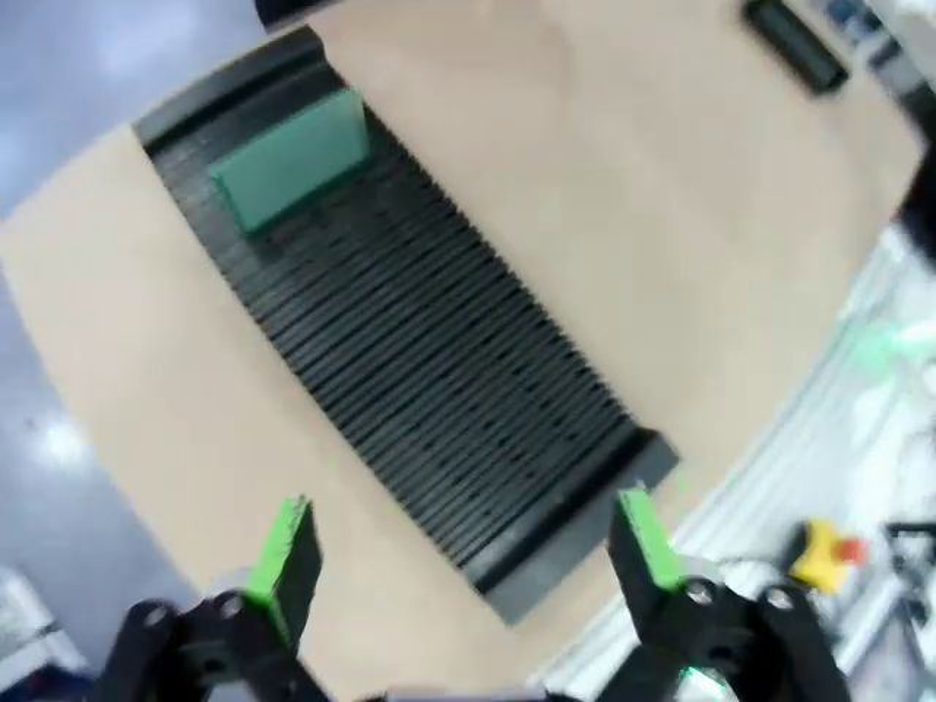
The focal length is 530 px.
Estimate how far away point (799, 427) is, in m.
0.634
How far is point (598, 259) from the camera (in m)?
0.447
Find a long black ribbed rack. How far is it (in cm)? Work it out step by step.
Position in the image: (430, 357)
Opposite edges: (308, 387), (482, 238)
Span in the image = sqrt((482 - 308)**2 + (387 - 238)**2) = 229 px
Real span ~ 17.5 cm
Depth = focal length * real span / span in the image = 530 * 17.5 / 229 = 40.5 cm
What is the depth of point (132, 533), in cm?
104.6
